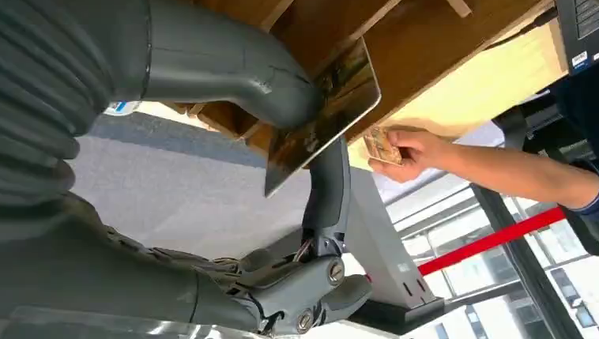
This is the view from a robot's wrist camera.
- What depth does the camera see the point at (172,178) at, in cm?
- 191.9 centimetres from the camera.
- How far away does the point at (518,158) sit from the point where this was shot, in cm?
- 54.7 centimetres, roughly.
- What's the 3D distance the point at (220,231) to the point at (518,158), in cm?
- They're about 255.7 centimetres apart.
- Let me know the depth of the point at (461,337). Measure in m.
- Somewhere near 3.275 metres.
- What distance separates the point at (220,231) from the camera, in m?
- Its depth is about 2.837 metres.
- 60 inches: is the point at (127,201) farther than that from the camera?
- Yes
